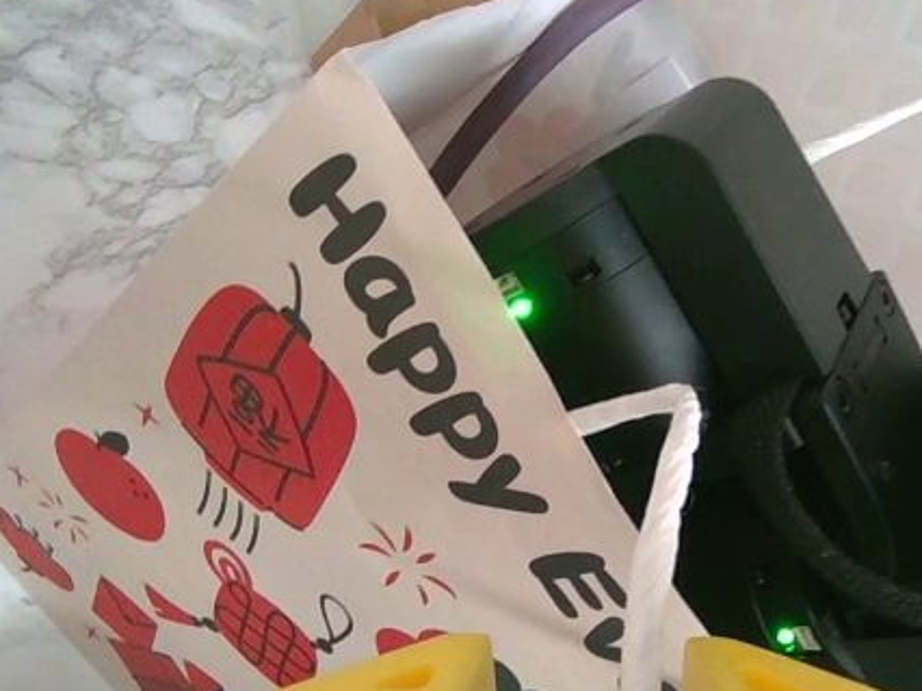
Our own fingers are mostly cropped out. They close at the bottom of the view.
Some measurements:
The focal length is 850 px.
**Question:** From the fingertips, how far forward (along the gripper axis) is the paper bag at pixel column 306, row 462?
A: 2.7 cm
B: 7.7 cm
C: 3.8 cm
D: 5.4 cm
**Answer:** B

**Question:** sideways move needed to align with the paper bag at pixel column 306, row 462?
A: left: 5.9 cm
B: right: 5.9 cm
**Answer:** A

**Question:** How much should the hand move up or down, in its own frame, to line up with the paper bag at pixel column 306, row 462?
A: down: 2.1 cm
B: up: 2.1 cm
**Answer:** A

